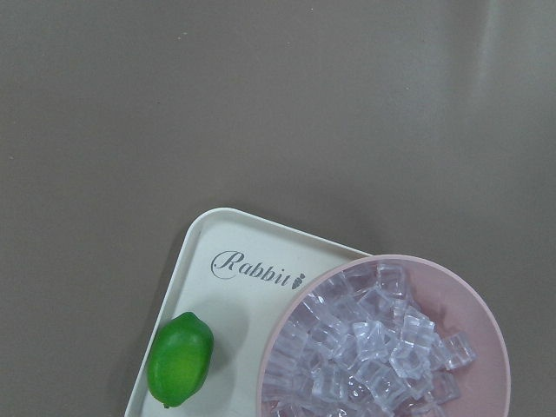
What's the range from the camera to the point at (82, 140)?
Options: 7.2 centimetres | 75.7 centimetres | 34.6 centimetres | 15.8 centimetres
34.6 centimetres
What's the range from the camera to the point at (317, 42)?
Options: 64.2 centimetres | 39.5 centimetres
39.5 centimetres
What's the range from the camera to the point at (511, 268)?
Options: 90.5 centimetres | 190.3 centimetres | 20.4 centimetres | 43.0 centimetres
43.0 centimetres
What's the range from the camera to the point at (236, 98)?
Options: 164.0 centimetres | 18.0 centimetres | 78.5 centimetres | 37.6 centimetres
37.6 centimetres
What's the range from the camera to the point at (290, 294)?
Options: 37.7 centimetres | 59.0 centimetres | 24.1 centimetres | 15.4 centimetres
37.7 centimetres
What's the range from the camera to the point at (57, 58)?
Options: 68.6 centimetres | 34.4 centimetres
34.4 centimetres
